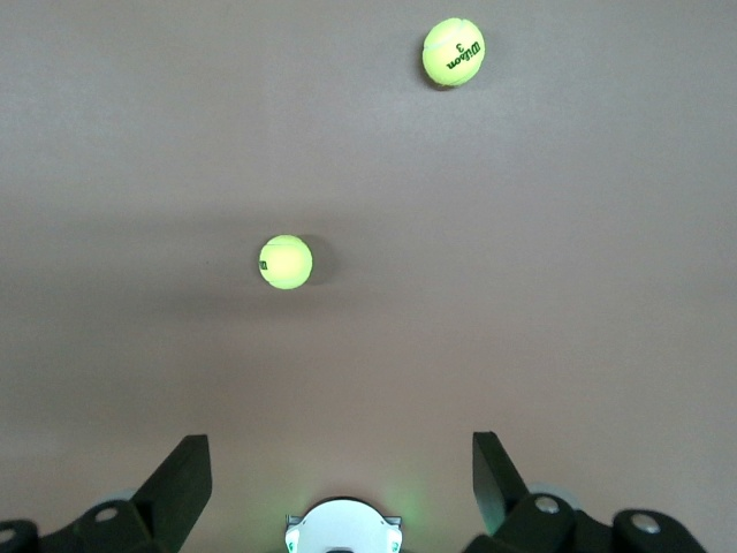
The gripper tips — how far from the yellow-green tennis ball at (x=454, y=48)? -> 44.7 cm in a straight line.
